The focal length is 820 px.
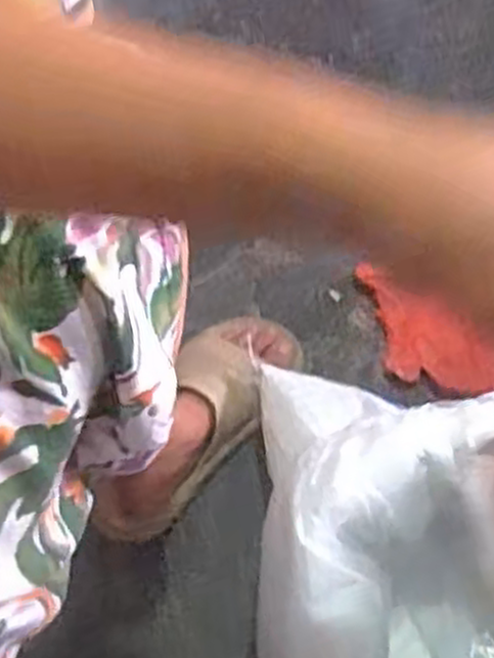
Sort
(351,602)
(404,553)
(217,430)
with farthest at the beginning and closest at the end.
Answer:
(217,430), (404,553), (351,602)

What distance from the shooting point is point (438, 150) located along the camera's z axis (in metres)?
0.195

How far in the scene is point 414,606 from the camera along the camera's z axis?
0.677 m

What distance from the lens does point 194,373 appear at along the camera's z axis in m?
0.713

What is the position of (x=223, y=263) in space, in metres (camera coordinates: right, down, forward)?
(-0.023, -0.065, 0.849)

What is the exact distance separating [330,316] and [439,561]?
27.2 cm

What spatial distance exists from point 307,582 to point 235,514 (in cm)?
26.2

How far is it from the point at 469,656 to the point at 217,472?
0.272m

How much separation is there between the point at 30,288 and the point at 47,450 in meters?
0.090

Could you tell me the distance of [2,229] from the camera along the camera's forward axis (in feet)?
1.100

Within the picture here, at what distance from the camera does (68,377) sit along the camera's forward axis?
38.4 cm

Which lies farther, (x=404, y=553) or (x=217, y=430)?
(x=217, y=430)

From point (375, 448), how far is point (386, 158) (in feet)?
1.148

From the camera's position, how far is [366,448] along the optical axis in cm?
52.5

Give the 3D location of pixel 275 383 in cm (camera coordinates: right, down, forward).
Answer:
(2.5, 4.7, 68.4)

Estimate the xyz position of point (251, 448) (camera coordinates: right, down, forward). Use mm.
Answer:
(5, 113, 757)

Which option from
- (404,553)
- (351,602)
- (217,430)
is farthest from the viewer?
(217,430)

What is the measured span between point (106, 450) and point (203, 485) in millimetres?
229

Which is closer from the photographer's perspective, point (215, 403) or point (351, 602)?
point (351, 602)

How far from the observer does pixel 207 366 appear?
0.717 m

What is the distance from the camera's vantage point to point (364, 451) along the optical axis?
1.721 feet

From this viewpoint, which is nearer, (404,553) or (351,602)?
(351,602)

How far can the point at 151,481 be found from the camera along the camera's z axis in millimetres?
682
